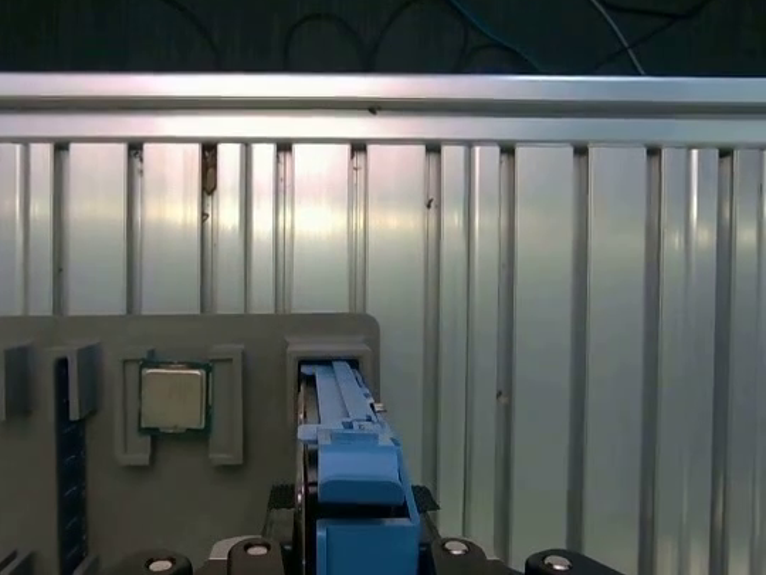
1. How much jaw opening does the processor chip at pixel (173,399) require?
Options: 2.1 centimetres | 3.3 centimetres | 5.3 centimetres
3.3 centimetres
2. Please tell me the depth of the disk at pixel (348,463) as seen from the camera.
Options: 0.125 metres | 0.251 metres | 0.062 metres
0.125 metres
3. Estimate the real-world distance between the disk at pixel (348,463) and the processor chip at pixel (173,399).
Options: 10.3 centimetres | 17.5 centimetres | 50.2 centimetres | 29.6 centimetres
17.5 centimetres
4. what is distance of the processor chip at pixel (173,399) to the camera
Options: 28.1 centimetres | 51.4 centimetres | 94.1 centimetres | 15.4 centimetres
28.1 centimetres
